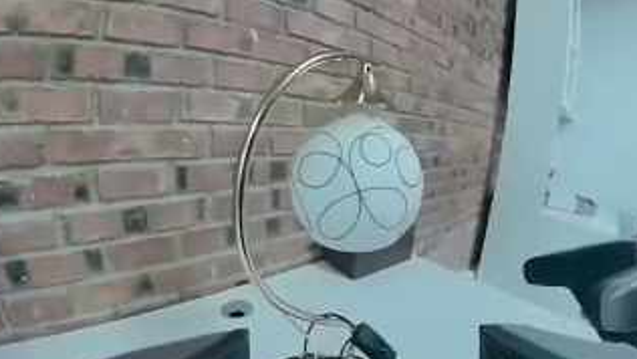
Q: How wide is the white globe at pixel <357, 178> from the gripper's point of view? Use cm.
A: Measured across, the white globe at pixel <357, 178> comes to 11.8 centimetres.
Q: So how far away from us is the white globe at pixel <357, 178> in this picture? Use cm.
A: The white globe at pixel <357, 178> appears at a camera distance of 24.6 centimetres.
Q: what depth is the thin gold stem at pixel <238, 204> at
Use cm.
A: Along the camera's viewing axis, the thin gold stem at pixel <238, 204> is 20.3 centimetres out.
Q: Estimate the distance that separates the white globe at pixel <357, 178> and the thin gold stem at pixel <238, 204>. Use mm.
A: In the real scene, the white globe at pixel <357, 178> and the thin gold stem at pixel <238, 204> are separated by 95 millimetres, point to point.
